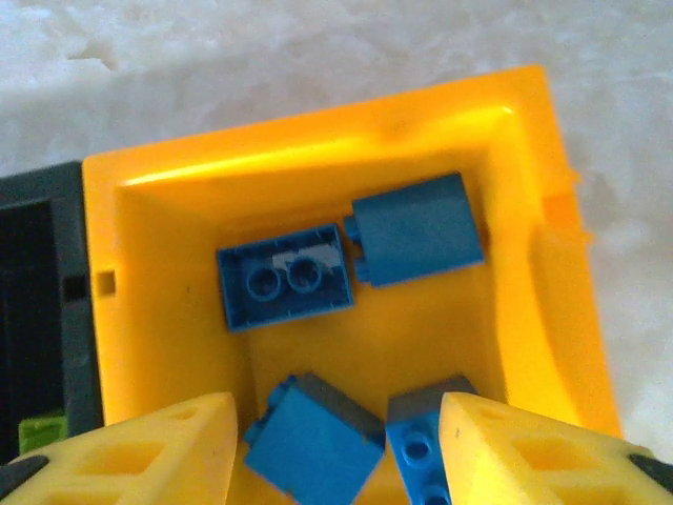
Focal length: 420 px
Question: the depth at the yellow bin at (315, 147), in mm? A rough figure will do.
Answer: 102 millimeters

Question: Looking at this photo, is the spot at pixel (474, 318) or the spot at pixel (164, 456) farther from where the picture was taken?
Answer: the spot at pixel (474, 318)

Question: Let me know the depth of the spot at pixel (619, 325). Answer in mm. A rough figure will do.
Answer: 158 millimeters

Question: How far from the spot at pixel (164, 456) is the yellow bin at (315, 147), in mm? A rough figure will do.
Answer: 73 millimeters

